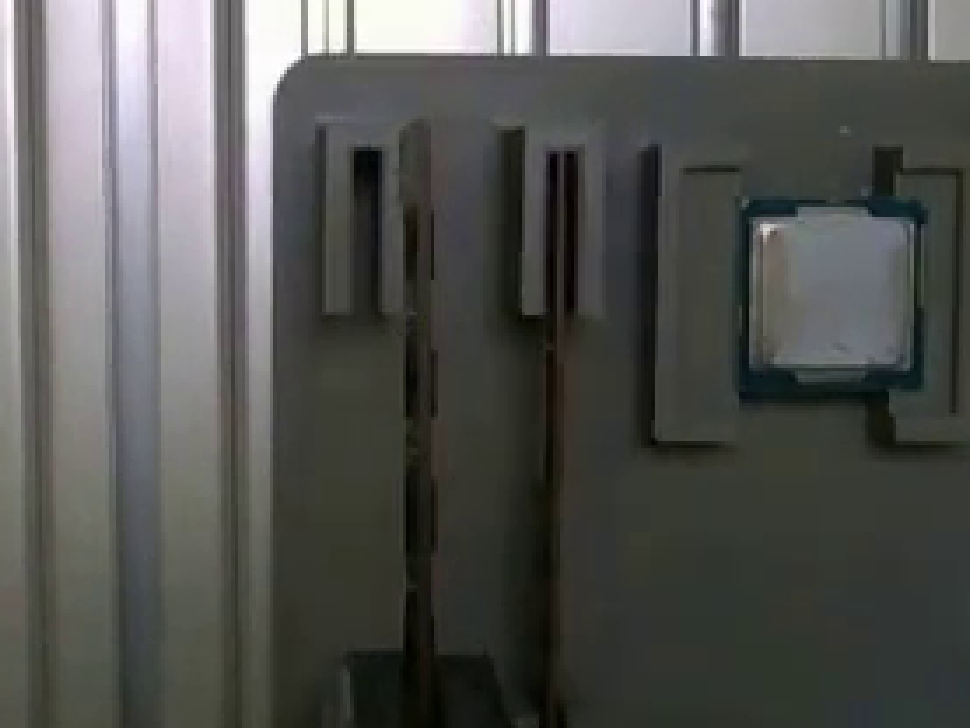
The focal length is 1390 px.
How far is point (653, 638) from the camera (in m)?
0.276
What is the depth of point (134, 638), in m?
0.281
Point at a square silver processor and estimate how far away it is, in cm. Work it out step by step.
Location: (831, 267)
Endpoints: (831, 208), (831, 376)
Size in pixels = 376 - 208 = 168 px
Actual size ~ 3.2 cm
Distance from the camera = focal length * actual size / size in pixels = 1390 * 3.2 / 168 = 26.5 cm
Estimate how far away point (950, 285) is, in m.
0.265
